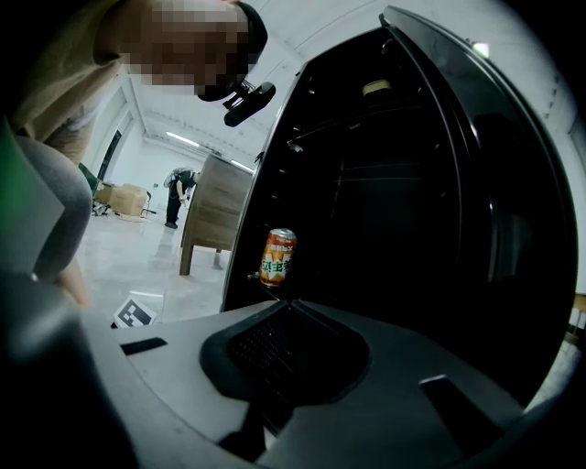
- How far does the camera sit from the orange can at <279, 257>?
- Maybe 0.263 metres.
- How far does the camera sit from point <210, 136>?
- Maybe 3.720 metres.
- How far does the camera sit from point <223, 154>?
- Maybe 4.672 metres.
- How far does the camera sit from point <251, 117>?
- Maybe 2.793 metres.
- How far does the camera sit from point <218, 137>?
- Maybe 3.792 metres.
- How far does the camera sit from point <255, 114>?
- Maybe 2.689 metres.
